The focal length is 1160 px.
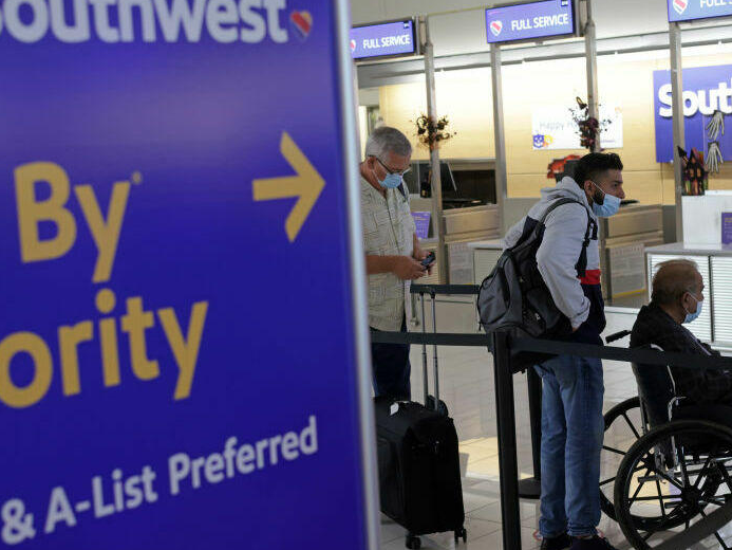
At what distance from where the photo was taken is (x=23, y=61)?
3.60 ft

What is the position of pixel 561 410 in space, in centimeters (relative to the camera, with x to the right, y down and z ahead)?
(74, 51, 436)

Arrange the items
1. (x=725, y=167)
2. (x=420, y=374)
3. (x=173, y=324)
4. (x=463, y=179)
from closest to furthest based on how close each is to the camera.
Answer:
(x=173, y=324) → (x=420, y=374) → (x=725, y=167) → (x=463, y=179)

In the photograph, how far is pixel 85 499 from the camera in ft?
3.79

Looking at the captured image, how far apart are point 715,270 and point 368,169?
473 cm

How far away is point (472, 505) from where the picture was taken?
5.22 metres

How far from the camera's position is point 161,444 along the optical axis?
122 centimetres

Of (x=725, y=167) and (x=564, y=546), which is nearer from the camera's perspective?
(x=564, y=546)

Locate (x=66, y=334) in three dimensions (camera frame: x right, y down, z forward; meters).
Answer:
(-0.29, 0.06, 1.13)

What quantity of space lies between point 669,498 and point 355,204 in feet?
11.9

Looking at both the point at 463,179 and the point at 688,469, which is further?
the point at 463,179

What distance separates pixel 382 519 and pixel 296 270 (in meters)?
3.73

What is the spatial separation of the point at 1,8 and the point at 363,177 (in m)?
4.08

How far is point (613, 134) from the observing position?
13805 millimetres

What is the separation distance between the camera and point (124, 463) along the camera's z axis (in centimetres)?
119

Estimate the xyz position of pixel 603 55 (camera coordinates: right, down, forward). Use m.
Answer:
(2.66, -2.45, 12.90)

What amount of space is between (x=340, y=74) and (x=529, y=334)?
2982mm

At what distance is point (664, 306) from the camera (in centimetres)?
450

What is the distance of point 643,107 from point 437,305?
3946 millimetres

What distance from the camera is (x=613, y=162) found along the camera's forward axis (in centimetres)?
440

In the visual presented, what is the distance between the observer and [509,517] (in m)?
3.97

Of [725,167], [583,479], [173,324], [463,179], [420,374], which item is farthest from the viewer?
[463,179]

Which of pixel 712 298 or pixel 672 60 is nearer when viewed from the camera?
pixel 712 298
